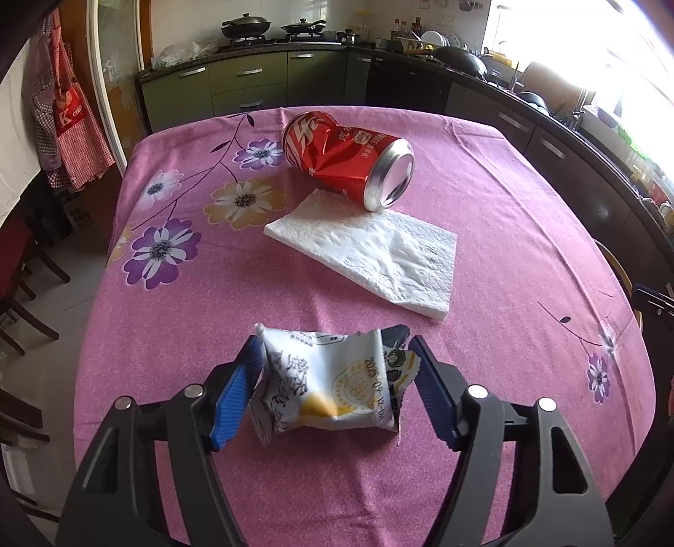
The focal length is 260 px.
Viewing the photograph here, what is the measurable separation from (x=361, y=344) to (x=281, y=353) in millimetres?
33

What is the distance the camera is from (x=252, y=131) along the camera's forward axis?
0.279 metres

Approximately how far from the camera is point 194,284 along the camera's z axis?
6.14 inches

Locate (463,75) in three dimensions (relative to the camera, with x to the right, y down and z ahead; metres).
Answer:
(0.489, -0.756, 0.669)

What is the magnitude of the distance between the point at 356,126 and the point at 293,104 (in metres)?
1.413

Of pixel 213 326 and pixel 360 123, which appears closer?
pixel 213 326

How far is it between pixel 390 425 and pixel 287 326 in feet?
0.258

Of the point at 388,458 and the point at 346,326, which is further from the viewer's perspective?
the point at 346,326

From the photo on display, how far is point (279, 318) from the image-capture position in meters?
0.147

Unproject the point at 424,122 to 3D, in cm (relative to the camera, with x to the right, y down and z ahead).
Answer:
(13.7, -23.4, 33.0)

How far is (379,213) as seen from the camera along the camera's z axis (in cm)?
20.4

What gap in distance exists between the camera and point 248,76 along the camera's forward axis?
1108 millimetres

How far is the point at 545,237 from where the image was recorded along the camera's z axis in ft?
0.719

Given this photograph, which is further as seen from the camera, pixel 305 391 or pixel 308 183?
pixel 308 183

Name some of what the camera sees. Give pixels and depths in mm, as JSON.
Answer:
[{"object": "crumpled white snack wrapper", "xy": [333, 379], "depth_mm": 98}, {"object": "folded white napkin", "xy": [371, 248], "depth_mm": 173}, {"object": "dented red can", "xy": [345, 158], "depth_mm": 176}, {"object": "pink flowered tablecloth", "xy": [506, 201], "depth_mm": 249}]

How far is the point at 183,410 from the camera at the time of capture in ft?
0.199

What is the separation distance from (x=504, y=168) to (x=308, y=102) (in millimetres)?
1504

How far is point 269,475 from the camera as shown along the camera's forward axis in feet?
0.310
